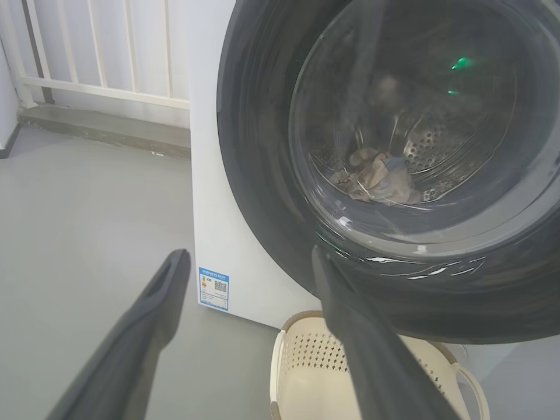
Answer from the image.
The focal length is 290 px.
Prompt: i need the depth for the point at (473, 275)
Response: Approx. 0.407 meters

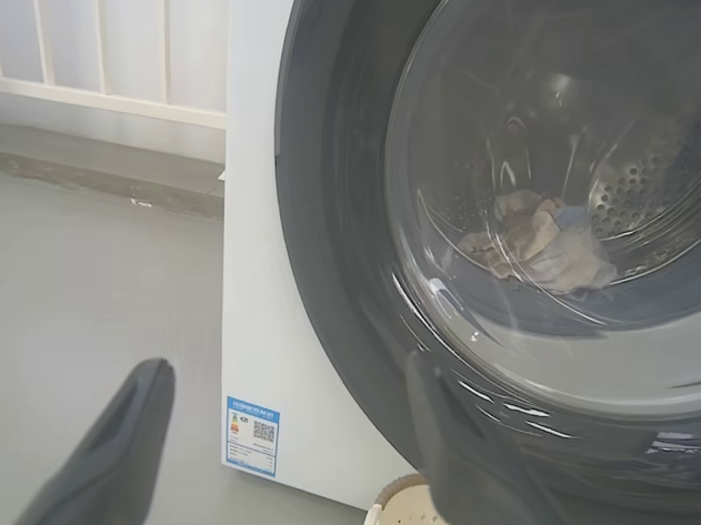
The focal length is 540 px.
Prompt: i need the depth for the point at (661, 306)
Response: Approx. 0.489 meters

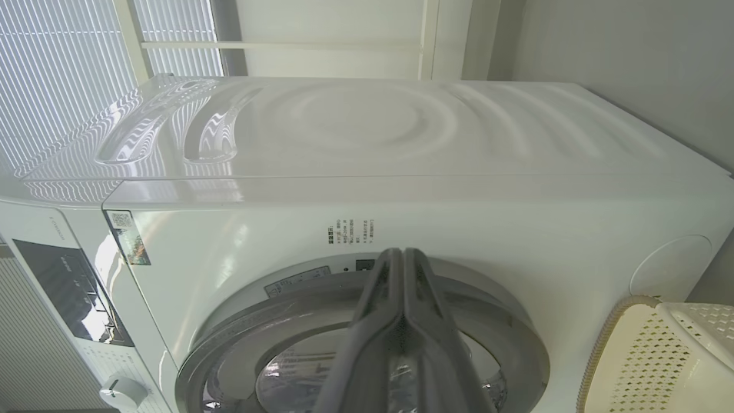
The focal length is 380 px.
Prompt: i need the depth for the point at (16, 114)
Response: Approx. 1.385 meters

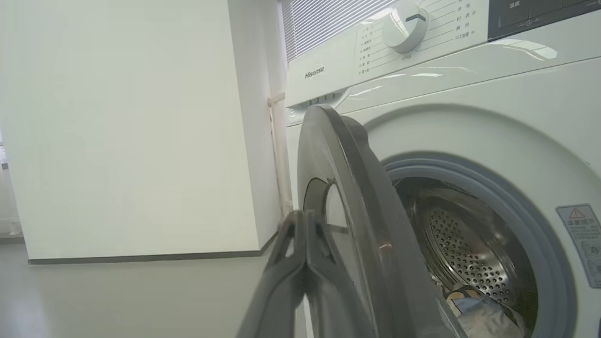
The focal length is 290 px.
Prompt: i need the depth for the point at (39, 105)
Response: Approx. 1.769 meters

